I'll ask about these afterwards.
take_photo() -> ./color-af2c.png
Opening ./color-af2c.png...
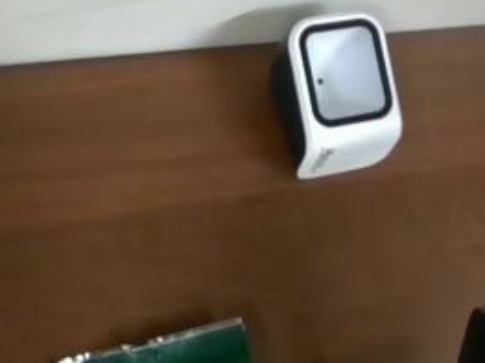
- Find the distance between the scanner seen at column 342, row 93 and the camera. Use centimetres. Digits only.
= 50.5
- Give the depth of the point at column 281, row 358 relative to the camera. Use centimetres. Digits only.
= 49.4
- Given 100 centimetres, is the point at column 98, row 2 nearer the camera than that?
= yes
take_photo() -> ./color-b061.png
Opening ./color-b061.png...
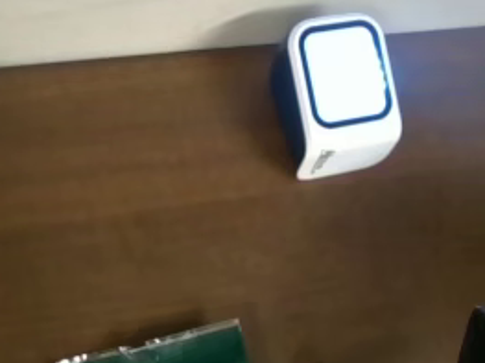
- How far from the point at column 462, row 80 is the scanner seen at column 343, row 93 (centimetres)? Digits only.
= 18.9
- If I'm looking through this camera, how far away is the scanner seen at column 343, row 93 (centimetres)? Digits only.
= 50.7
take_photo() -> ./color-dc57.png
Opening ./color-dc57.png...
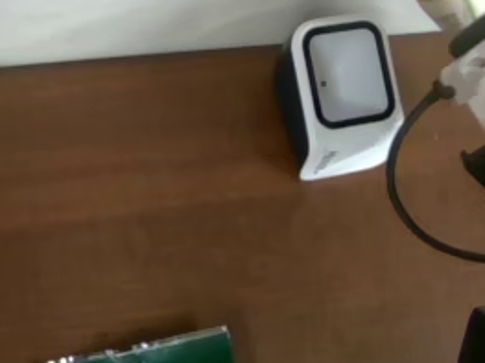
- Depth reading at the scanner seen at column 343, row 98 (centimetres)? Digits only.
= 50.6
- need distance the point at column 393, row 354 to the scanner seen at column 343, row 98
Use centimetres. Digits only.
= 21.4
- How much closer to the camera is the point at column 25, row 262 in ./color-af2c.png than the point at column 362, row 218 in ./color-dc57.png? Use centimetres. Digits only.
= 8.5
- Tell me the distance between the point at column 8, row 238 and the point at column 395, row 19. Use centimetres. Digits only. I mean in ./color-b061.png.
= 42.1
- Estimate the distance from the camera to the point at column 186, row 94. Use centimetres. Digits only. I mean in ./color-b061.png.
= 55.2
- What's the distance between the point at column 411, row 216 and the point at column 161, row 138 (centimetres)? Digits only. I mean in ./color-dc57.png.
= 23.6
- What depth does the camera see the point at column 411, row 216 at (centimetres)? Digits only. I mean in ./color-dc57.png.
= 56.4
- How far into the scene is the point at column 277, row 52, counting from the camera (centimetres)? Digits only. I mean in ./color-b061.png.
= 53.4
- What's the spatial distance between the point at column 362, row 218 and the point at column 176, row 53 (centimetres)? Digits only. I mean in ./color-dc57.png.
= 22.8
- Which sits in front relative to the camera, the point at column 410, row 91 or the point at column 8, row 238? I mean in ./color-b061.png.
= point at column 8, row 238
